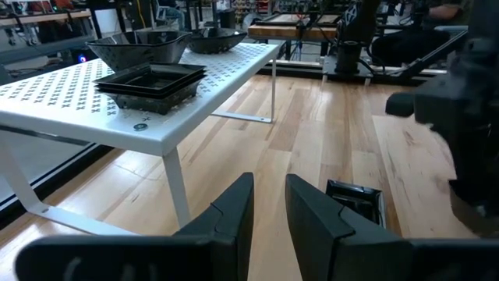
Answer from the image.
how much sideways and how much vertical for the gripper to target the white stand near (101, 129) 11.2 cm left, then 0.5 cm up
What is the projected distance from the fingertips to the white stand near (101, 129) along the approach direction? ~6.6 cm
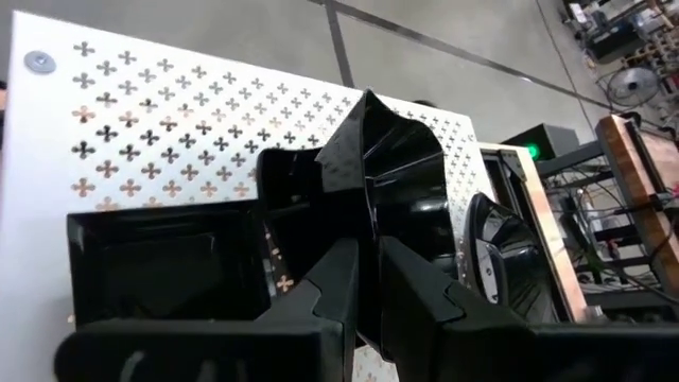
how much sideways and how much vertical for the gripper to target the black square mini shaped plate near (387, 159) 0.6 cm right, then 2.5 cm up
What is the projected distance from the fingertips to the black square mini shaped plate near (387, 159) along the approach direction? ~2.5 cm
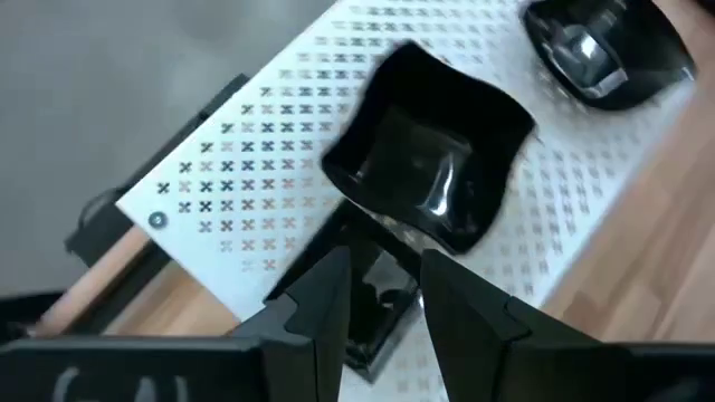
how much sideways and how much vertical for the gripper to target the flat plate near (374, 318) 0.2 cm left, then 6.9 cm down
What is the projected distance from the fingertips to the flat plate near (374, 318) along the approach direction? ~6.6 cm
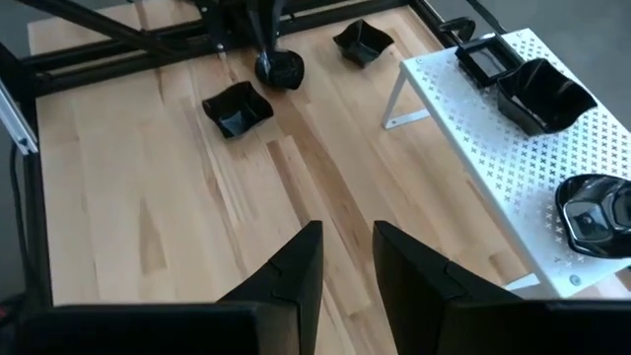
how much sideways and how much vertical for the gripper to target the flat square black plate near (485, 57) 19.4 cm right, then 5.7 cm up
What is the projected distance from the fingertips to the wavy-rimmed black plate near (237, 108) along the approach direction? ~41.9 cm
